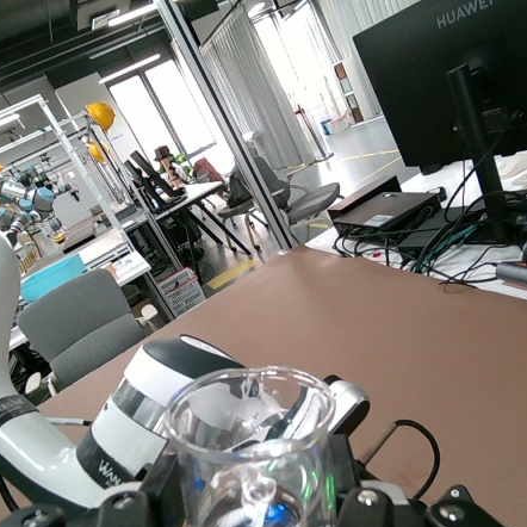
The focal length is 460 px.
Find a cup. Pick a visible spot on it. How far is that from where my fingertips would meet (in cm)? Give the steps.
Where the fingertips would meet: pixel (259, 456), depth ~ 16.4 cm
Cup: pixel (246, 429), depth ~ 16.6 cm
Forward = object depth - fingertip depth = 16.6 - 16.4 = 0.2 cm
Right of the fingertips ~ -0.5 cm
Down from the fingertips ~ -0.9 cm
Total distance = sqrt(forward**2 + right**2 + down**2) = sqrt(0.2**2 + (-0.5)**2 + (-0.9)**2) = 1.0 cm
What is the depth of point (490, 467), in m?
0.470
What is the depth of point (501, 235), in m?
0.869
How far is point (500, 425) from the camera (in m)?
0.510
